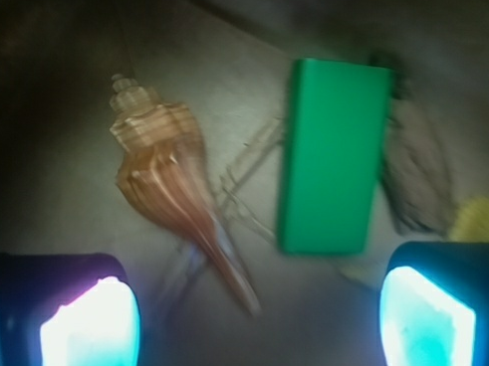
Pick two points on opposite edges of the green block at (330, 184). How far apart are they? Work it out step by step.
Physical size ≈ 6.0 cm
Edges: (323, 253), (343, 62)
Size in the image = √((343 − 323)² + (253 − 62)²) = 192 px
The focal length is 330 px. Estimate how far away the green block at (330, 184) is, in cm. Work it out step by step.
Depth = focal length × physical size ÷ size in the image = 330 × 6.0 ÷ 192 = 10.3 cm
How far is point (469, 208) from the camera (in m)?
0.114
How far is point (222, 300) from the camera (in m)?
0.115
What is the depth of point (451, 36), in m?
0.104
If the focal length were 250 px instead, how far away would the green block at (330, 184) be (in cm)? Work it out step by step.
Depth = focal length × physical size ÷ size in the image = 250 × 6.0 ÷ 192 = 7.8 cm
